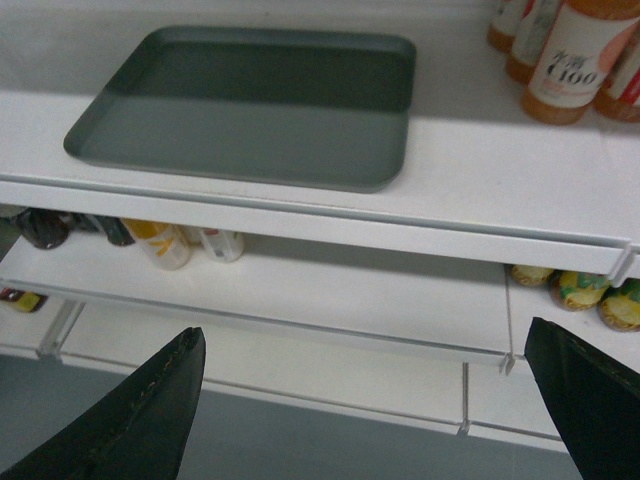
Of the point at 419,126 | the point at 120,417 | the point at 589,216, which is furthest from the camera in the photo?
the point at 419,126

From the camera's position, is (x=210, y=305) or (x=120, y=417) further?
(x=210, y=305)

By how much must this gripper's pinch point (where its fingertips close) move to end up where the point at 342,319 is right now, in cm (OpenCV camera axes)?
(1.2, 8.7, 51.0)

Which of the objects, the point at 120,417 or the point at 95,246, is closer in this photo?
the point at 120,417

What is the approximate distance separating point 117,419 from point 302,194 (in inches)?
12.13

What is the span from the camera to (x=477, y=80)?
44.7cm

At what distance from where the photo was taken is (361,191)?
0.36 m

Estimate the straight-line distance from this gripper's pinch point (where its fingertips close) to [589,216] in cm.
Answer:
32.0

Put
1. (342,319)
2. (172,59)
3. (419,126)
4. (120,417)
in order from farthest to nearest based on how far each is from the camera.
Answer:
(342,319) > (172,59) > (419,126) > (120,417)

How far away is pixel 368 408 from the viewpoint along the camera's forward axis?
736 millimetres

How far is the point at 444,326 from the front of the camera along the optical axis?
1.950 ft

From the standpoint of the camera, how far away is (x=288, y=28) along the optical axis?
0.52 meters

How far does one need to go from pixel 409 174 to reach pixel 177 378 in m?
0.32

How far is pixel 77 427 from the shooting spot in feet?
0.22

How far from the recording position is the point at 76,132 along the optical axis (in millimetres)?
430

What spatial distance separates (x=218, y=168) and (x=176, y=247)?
29.2 cm

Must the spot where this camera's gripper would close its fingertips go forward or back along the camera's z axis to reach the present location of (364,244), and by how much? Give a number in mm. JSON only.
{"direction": "forward", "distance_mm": 258}

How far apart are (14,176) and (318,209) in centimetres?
32.0

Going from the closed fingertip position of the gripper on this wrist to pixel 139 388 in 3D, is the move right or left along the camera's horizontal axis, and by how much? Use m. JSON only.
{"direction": "left", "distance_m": 0.045}

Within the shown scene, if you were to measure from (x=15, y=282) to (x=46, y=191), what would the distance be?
0.43m

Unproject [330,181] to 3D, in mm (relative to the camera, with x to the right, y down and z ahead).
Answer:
(2, -60, 367)

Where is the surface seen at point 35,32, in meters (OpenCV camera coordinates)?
(-0.424, -0.311, 0.579)

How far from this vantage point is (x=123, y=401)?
7.2 centimetres

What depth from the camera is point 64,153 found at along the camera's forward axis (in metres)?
0.42

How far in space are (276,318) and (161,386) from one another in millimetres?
552

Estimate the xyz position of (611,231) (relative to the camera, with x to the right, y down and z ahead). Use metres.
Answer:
(0.231, -0.013, 0.328)

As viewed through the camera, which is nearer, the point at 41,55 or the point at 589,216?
the point at 589,216
